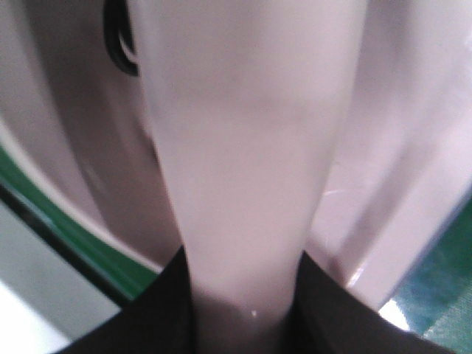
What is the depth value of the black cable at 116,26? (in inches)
5.3 inches.
